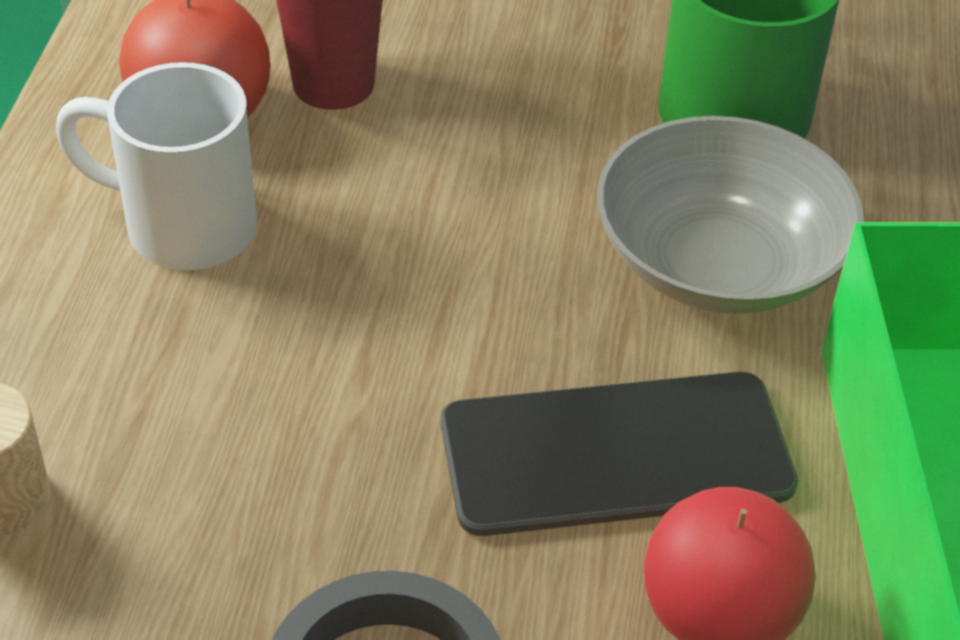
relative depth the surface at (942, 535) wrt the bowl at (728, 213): -13.8 cm.
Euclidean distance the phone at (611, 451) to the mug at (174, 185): 24.9 cm.
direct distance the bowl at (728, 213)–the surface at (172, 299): 29.6 cm.
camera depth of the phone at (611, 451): 78.3 cm.
